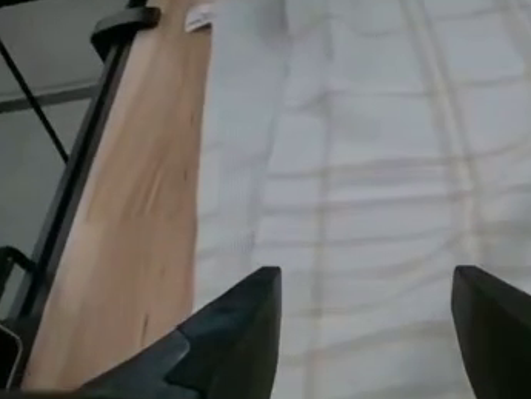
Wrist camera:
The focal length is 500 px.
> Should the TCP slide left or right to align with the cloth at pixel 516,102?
Right
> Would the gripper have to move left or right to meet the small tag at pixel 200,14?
Left
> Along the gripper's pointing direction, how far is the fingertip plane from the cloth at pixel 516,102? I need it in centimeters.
18.8 centimeters
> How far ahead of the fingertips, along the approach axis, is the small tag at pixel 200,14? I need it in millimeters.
350 millimeters
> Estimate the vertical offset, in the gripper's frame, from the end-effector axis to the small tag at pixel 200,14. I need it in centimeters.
Up 6.2 centimeters
